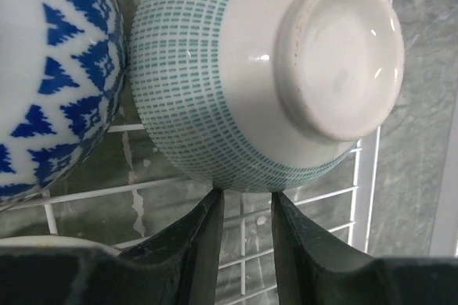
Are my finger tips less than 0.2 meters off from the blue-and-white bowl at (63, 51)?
yep

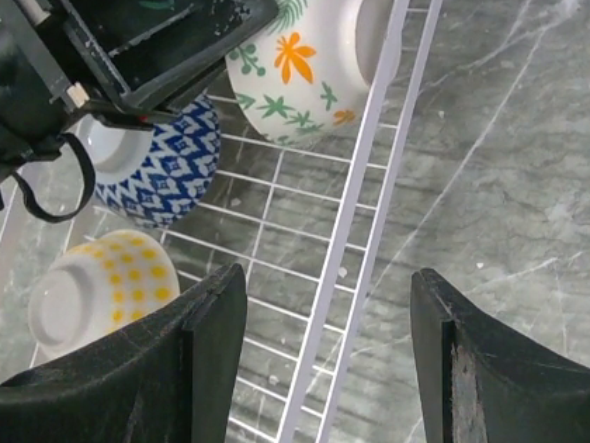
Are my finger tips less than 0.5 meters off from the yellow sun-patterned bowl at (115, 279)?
yep

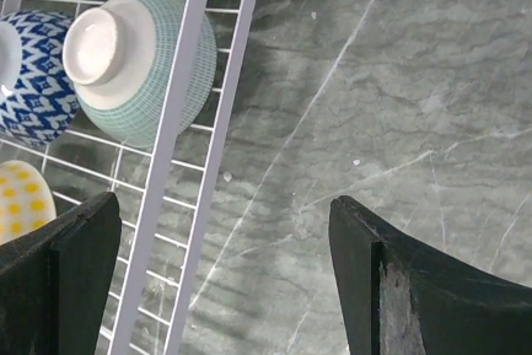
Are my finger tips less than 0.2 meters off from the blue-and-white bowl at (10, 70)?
nope

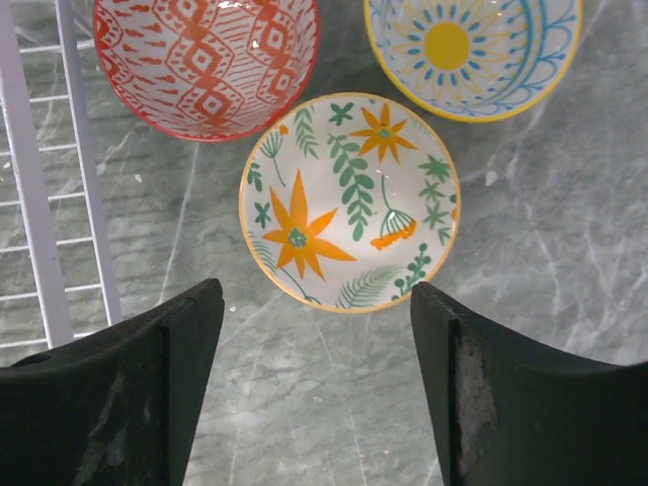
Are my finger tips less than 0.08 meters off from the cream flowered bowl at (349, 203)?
nope

